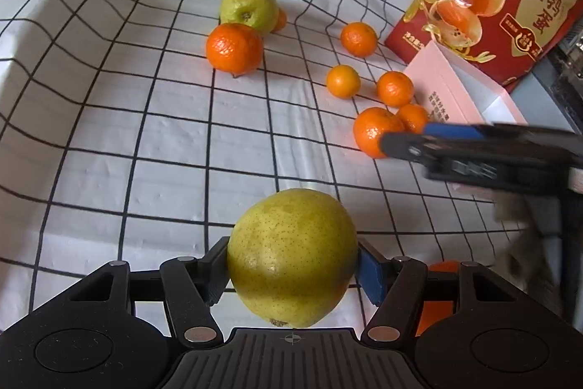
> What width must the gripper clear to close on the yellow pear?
0.052 m
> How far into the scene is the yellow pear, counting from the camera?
0.109 m
